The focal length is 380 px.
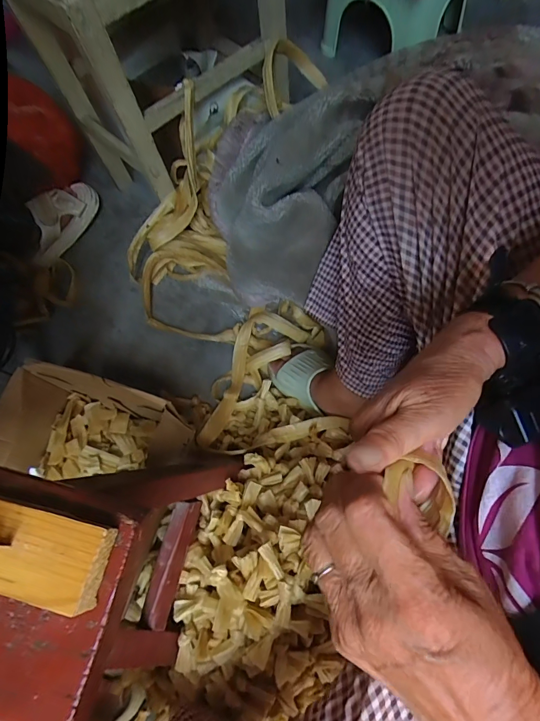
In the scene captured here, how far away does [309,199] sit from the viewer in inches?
21.65

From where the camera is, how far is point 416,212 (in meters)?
0.332

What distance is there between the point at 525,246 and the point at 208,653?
1.633 ft

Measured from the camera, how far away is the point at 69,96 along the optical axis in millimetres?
709

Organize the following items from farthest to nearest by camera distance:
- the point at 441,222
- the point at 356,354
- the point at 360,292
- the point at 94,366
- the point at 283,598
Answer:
the point at 94,366 → the point at 356,354 → the point at 360,292 → the point at 283,598 → the point at 441,222

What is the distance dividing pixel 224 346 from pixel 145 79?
488 mm

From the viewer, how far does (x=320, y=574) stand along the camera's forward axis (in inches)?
7.58

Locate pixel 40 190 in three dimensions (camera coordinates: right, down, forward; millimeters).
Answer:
(-500, -369, 830)

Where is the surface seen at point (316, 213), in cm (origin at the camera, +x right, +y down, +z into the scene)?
(6.6, -21.0, 54.6)

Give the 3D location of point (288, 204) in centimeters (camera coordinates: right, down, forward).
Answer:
(2.6, -22.6, 55.5)

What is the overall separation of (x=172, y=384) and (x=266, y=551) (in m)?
0.409

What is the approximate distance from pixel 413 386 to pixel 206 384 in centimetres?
53.8

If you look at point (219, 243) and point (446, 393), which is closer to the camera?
point (446, 393)

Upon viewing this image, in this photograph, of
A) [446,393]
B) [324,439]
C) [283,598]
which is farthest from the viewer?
[324,439]

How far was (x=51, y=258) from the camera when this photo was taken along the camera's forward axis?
82.0 centimetres

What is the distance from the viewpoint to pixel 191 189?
726 mm

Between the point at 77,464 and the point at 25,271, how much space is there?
486 millimetres

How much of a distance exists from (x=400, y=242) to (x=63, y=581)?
35.1 centimetres

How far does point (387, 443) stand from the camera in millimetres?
201

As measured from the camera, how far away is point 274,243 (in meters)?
0.569

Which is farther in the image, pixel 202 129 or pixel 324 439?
pixel 202 129

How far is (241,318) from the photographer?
738 millimetres

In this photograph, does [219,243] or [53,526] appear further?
[219,243]
